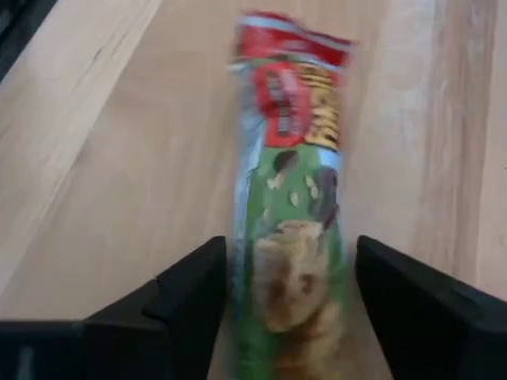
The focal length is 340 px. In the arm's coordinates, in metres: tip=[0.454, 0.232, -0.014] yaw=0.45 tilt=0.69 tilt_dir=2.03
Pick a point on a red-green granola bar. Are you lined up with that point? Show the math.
Red-green granola bar: pixel (288, 201)
Going straight down, the gripper lands at: (290, 249)
Gap right in the picture ≈ -0.002 m
Gap up in the picture ≈ 0.009 m
Picture right, in the arm's axes = (cos(yaw), sin(yaw)) = (cos(0.45), sin(0.45)) = (0.900, 0.435)
Picture up, in the arm's axes = (-sin(yaw), cos(yaw)) = (-0.435, 0.900)
Move = gap right * picture right + gap up * picture up = -0.002 * (0.900, 0.435) + 0.009 * (-0.435, 0.900) = (-0.006, 0.007) m
Target = tip + move = (0.454, 0.232) + (-0.006, 0.007) = (0.448, 0.239) m
Distance to move = sqrt((-0.006)^2 + 0.007^2) = 0.009 m
Lined up (within 0.02 m)? 0.009 < 0.02, so yes
